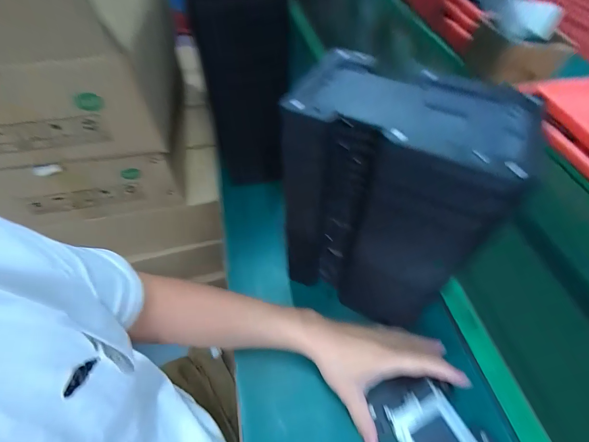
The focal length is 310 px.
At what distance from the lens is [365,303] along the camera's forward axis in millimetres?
420

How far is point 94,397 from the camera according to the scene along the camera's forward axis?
0.748 feet

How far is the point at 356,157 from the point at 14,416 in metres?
0.284

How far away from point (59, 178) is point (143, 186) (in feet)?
0.383

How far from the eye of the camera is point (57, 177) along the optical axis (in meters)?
0.475

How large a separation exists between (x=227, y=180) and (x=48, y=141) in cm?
26.3

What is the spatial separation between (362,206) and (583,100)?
2.495 ft

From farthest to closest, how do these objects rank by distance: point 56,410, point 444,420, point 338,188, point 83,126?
1. point 83,126
2. point 444,420
3. point 338,188
4. point 56,410

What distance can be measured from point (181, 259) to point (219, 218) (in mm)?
153

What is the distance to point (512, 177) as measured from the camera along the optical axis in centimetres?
19.8

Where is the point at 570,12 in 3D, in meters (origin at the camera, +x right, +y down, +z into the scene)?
(1.401, -1.058, 1.579)

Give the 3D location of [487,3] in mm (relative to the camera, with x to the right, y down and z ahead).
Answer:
(656, -739, 1058)

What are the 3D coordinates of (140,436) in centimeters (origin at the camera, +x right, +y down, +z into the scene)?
(-13.6, 19.2, 27.7)

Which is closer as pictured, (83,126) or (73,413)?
(73,413)

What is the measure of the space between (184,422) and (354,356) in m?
0.209

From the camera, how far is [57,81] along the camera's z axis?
0.422m

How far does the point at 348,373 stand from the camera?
364mm

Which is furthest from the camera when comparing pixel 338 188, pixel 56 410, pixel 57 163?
pixel 57 163

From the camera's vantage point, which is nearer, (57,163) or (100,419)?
(100,419)

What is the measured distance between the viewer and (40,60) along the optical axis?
40.6cm

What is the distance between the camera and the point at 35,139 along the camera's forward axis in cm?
41.5

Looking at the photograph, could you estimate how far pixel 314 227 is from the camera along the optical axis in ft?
1.255
